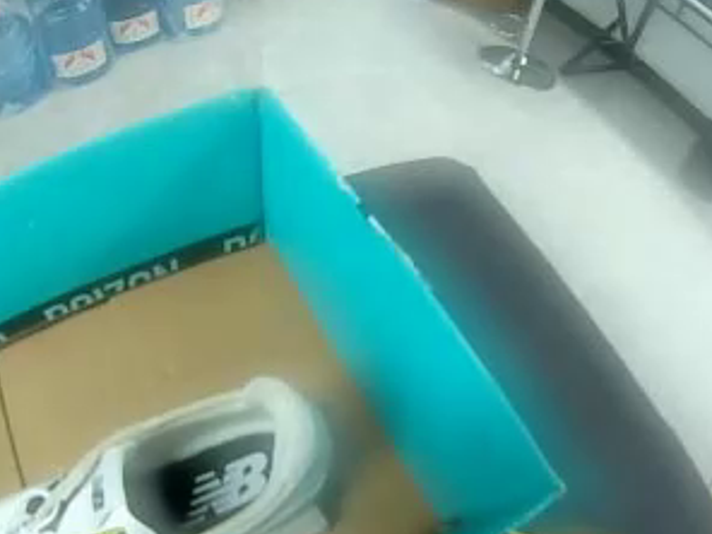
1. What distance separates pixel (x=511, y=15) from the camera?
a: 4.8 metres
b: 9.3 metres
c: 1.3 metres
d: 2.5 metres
d
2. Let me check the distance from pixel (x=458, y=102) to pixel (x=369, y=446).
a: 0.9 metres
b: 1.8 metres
b
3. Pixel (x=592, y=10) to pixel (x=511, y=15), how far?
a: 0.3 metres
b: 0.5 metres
b
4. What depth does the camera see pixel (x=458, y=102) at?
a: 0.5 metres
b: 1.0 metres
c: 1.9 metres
c
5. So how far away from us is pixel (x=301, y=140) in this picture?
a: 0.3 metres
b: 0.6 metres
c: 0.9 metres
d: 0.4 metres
a
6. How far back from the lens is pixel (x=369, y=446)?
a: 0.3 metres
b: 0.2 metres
a
